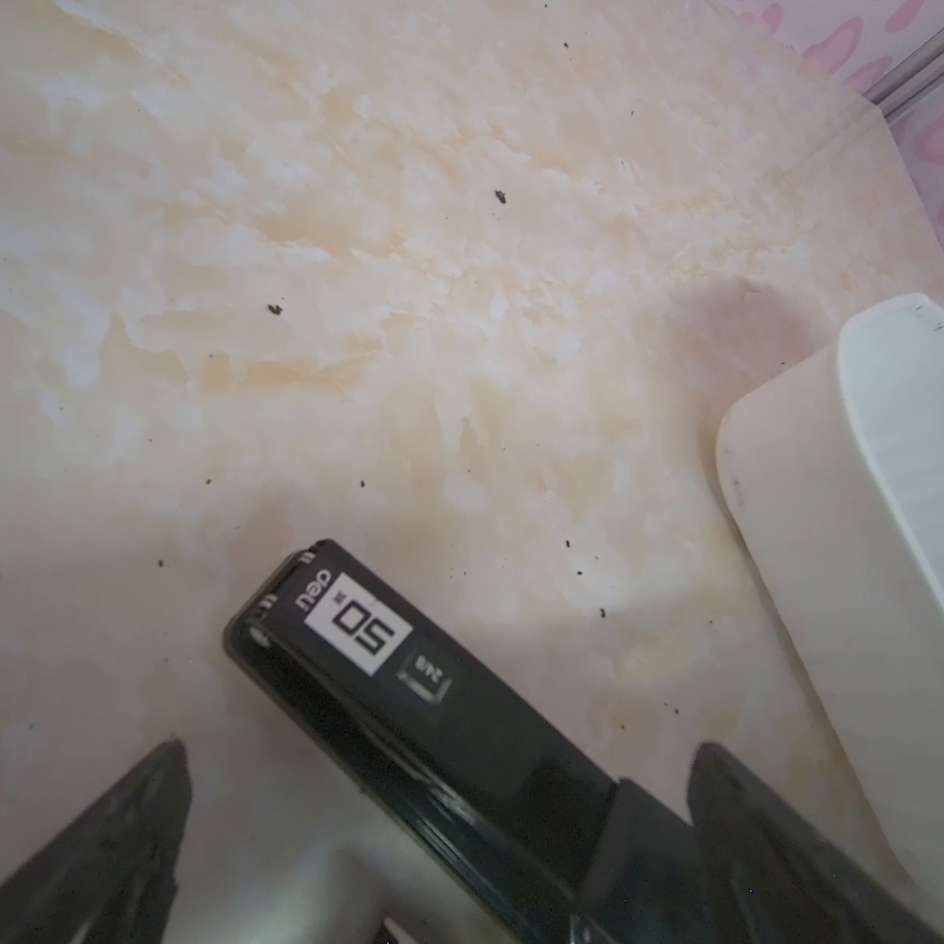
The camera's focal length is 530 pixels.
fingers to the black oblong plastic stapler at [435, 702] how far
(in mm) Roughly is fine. Approx. 19 mm
